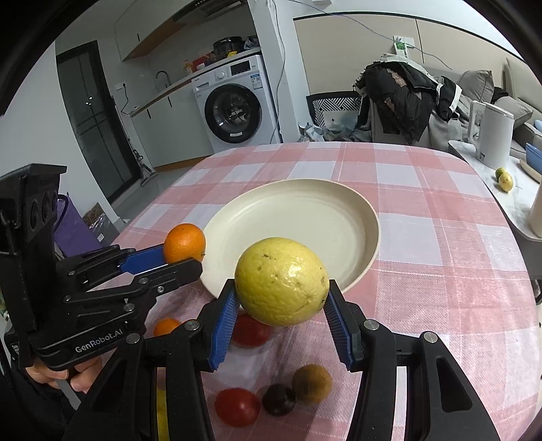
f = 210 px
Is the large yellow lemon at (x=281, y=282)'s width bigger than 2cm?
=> yes
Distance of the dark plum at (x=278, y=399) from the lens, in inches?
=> 4in from the camera.
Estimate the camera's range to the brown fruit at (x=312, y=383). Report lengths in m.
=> I'd estimate 0.10m.
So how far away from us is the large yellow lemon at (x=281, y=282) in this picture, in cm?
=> The large yellow lemon at (x=281, y=282) sits about 9cm away.
